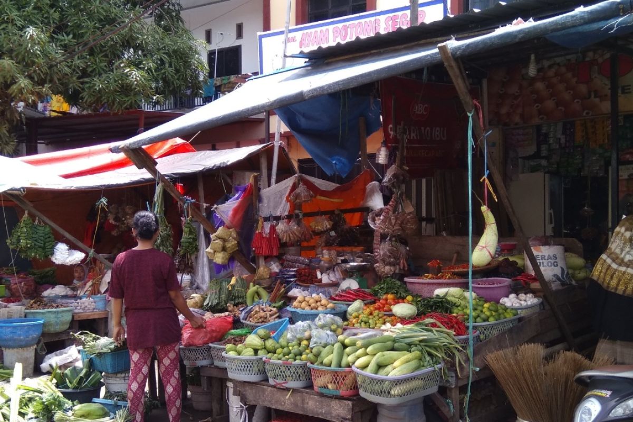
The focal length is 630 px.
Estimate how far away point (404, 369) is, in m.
4.516
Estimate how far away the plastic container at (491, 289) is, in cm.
572.3
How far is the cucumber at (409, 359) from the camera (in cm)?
460.2
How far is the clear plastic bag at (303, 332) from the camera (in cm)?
540.2
